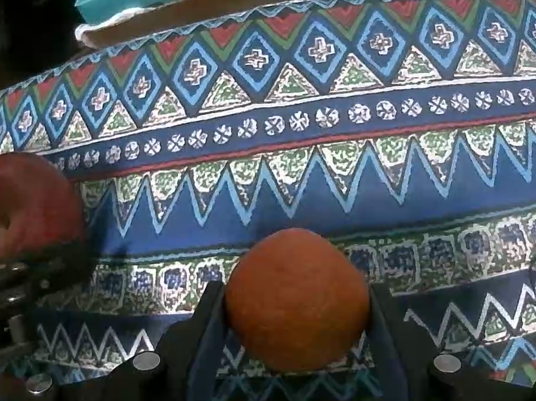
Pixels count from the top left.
Input: Is it the smaller apple at pixel (x=19, y=209) or the small orange fruit at pixel (x=296, y=300) that's farther from the camera?
Output: The smaller apple.
Input: Can I get the width of the small orange fruit at pixel (x=296, y=300), in cm?
Output: 3.9 cm.
Input: What's the straight distance from the smaller apple at pixel (x=19, y=209) over to the small orange fruit at pixel (x=296, y=300), in cm?
Output: 13.2 cm.
